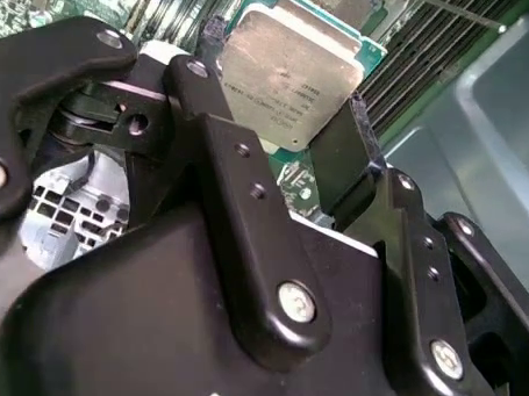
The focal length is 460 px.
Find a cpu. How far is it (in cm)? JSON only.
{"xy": [284, 57], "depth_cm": 13.9}
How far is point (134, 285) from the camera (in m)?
0.064
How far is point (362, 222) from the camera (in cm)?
12.2
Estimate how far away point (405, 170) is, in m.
0.268
